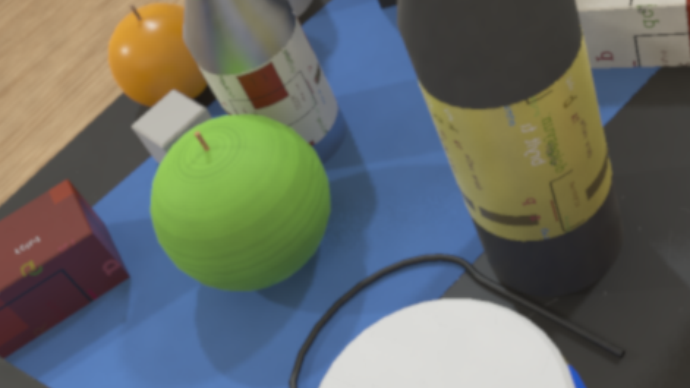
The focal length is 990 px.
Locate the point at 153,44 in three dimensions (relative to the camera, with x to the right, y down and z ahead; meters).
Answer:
(-0.102, -0.080, 0.531)

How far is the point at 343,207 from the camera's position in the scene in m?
0.481

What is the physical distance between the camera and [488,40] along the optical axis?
307mm

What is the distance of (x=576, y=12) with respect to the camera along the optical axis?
32.6cm

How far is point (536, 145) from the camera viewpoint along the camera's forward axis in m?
0.342

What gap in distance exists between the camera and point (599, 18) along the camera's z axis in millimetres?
456

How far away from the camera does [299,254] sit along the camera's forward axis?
432 millimetres

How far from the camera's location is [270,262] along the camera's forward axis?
1.393ft

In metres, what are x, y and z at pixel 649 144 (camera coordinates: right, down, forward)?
(0.138, -0.022, 0.444)

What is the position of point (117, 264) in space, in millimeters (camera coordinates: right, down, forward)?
(-110, 34, 488)

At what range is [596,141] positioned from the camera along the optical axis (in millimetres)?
363

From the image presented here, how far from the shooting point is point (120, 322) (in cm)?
48.1
